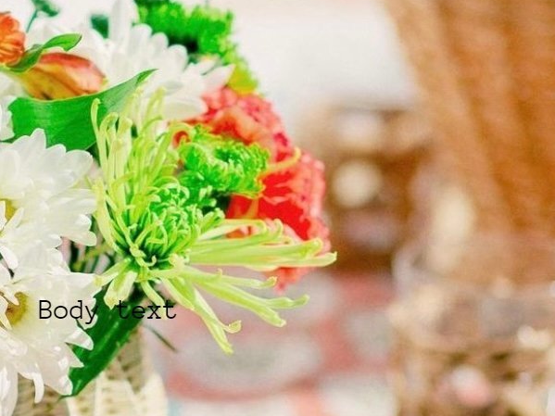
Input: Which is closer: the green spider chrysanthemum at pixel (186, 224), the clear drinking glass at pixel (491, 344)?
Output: the green spider chrysanthemum
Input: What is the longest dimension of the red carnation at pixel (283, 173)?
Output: 0.068 m
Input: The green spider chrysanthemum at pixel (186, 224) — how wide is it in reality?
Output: 0.091 m
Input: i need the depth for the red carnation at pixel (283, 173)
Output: 0.824 m
